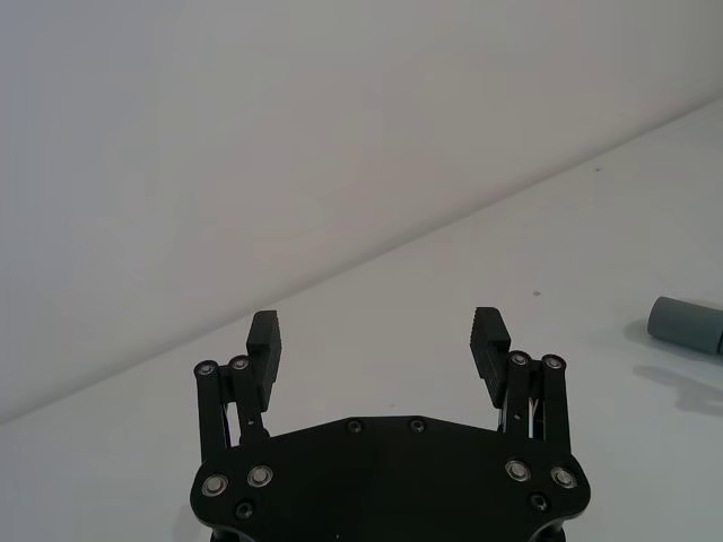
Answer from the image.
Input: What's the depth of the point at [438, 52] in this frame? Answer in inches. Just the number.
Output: 16.8
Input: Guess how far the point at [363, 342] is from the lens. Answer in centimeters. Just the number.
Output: 36.8
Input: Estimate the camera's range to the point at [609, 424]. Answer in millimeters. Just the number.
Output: 269
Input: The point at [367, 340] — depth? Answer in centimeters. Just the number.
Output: 37.0
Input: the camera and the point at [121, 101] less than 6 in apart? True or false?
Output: false
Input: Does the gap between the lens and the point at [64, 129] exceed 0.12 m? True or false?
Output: true
